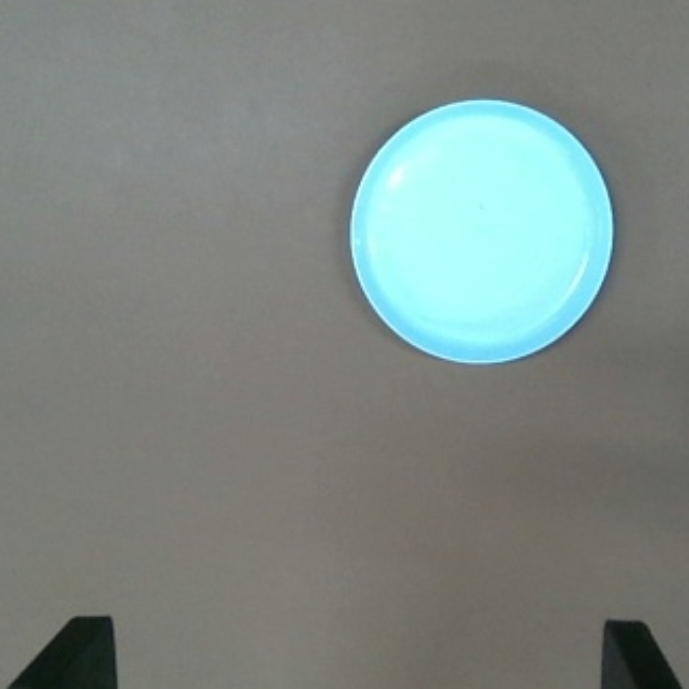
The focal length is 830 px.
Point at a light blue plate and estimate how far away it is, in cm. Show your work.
Pixel: (481, 218)
Endpoints: (350, 231), (611, 231)
Size in pixels = 611 - 350 = 261 px
Physical size ≈ 18.4 cm
Depth = focal length * physical size / size in pixels = 830 * 18.4 / 261 = 58.5 cm
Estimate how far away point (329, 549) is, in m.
0.649
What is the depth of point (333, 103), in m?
0.593
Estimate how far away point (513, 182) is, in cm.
59.1
